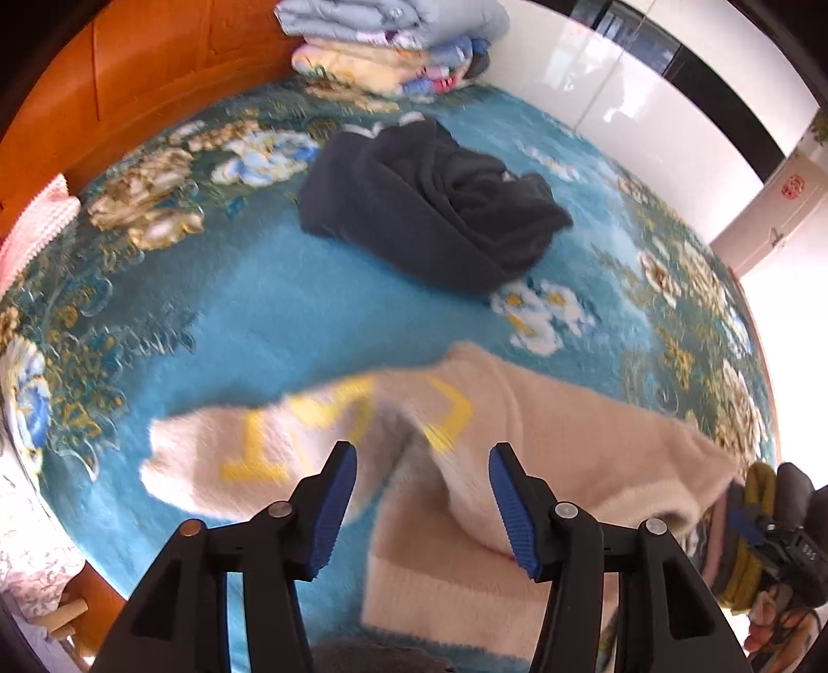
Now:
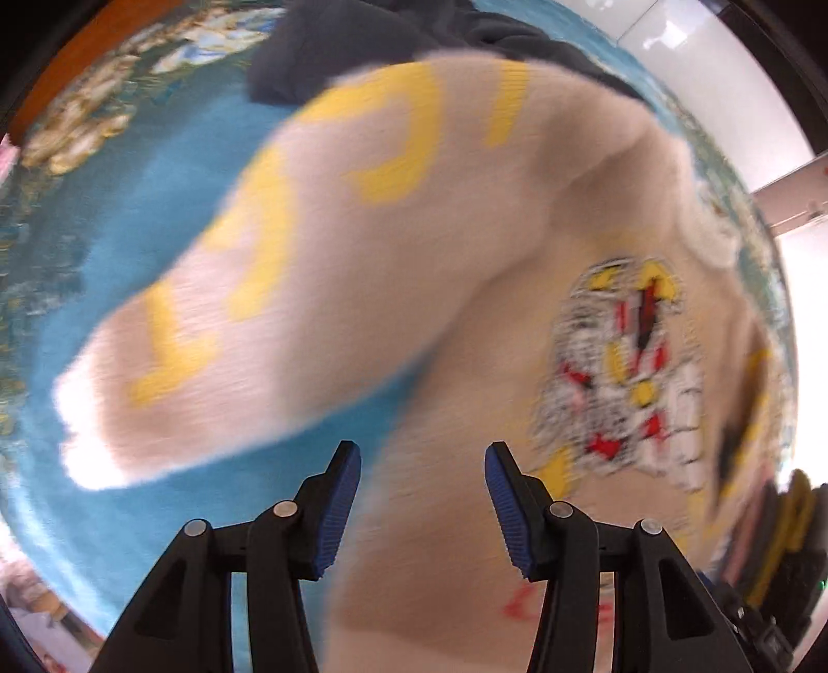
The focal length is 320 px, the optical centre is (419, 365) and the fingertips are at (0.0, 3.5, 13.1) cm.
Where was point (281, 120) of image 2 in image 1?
[332, 254]
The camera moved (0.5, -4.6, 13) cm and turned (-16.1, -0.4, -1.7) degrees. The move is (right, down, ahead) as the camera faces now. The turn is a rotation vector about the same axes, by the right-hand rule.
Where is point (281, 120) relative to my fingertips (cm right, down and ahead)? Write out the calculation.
In image 1: (332, 254)
Lens distortion: too large to triangulate
Depth ≈ 16.3 cm
Right of the camera ≈ -9.9 cm
Down from the camera ≈ -17.7 cm
Offset = (right, down, depth) - fingertips = (-9.9, -17.7, 16.3) - (0.0, 3.5, 13.1) = (-9.9, -21.2, 3.2) cm
Would the fingertips close on that exact spot? no
